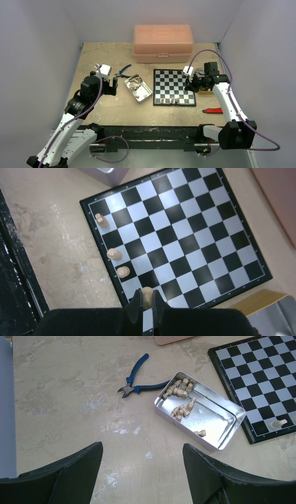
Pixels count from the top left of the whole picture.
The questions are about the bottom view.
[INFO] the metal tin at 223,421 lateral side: Right
